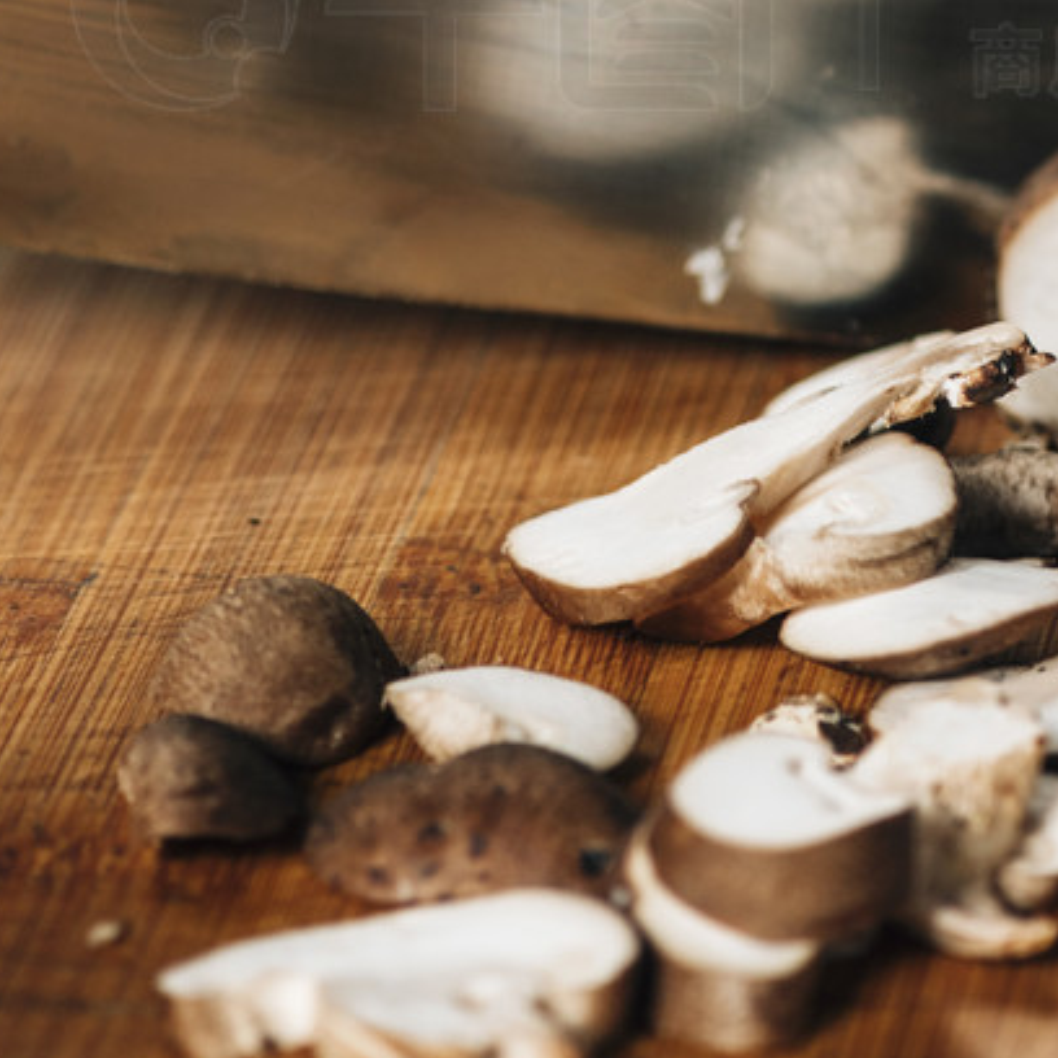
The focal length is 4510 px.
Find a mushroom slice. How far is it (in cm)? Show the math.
Location: (400, 952)
Opposite edges: (156, 989), (634, 942)
Apparent span = √((634 − 156)² + (989 − 942)²) = 480 px
Real span ≈ 3.5 cm
Depth = focal length × real span / apparent span = 4510 × 3.5 / 480 = 32.9 cm
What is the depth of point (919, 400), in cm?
36.6
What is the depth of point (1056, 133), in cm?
40.1
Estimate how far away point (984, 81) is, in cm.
39.9
